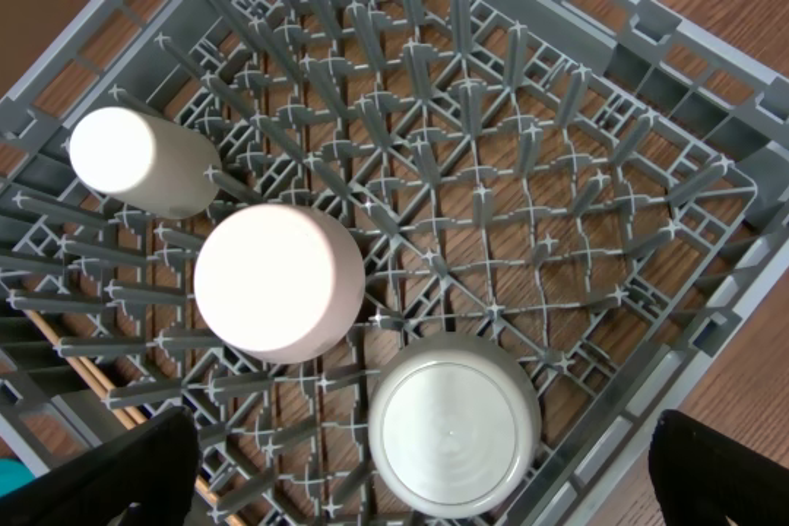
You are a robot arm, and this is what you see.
- How wide do my fingers need to spread to hold the small white cup at 142,158? Use cm. Round it. Return JSON.
- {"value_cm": 6}
- How far into the scene is the small white cup at 142,158, counting from the camera? Use cm. Round it. Return JSON.
- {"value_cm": 31}
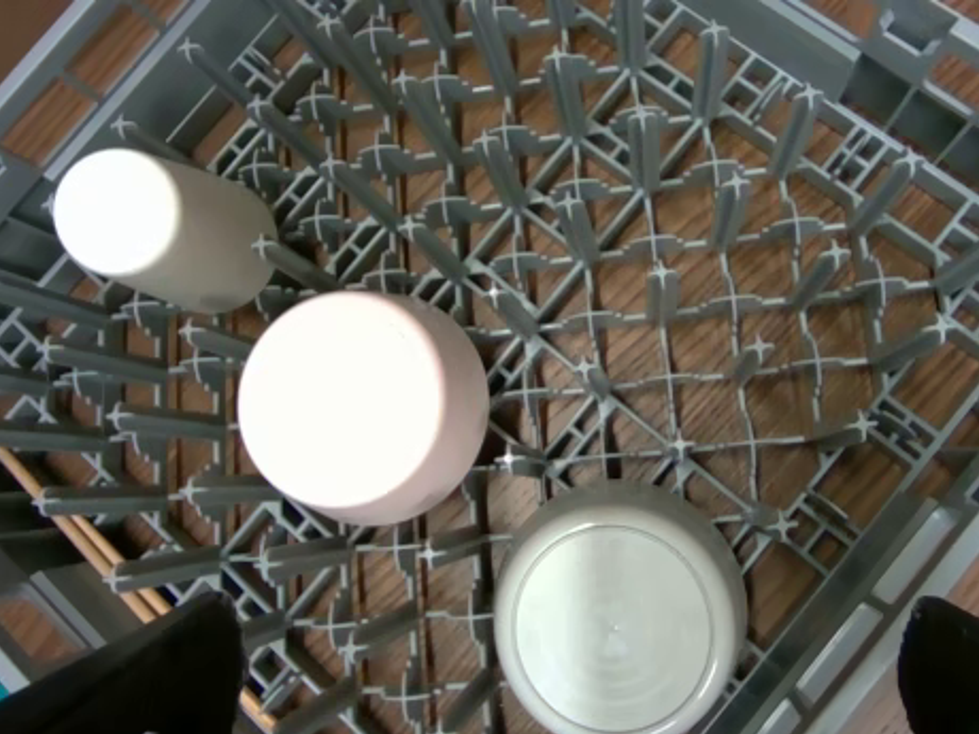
- How far into the scene is the small white cup at 160,224, counting from the camera? Use cm. Round it. Return JSON.
- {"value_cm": 30}
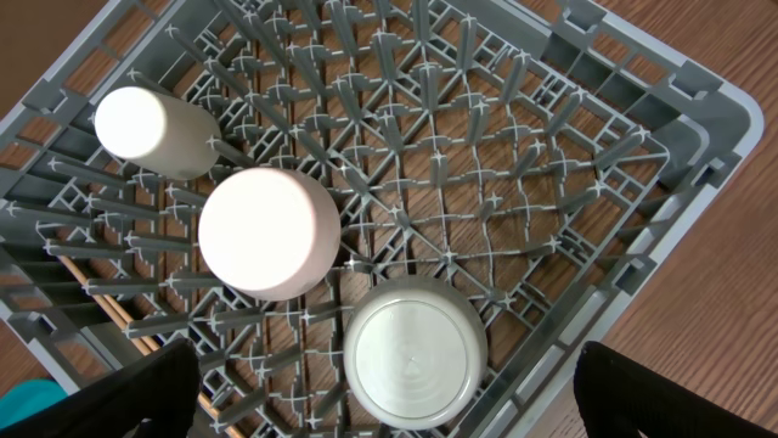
- How far into the scene is the small white cup at 154,129, counting from the camera? Use cm. Round it. Return JSON.
- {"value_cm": 31}
